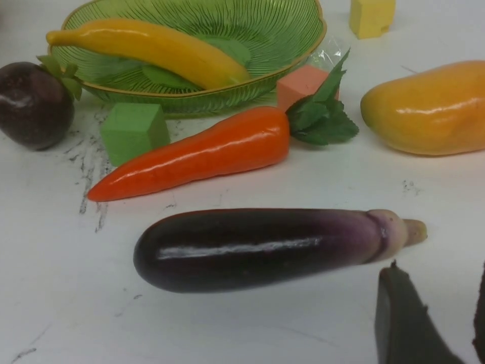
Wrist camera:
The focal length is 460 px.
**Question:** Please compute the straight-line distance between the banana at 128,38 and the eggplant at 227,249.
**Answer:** 24.0 cm

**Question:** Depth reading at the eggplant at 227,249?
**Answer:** 23.6 cm

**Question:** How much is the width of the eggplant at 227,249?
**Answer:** 4.0 cm

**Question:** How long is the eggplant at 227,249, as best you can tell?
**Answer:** 16.9 cm

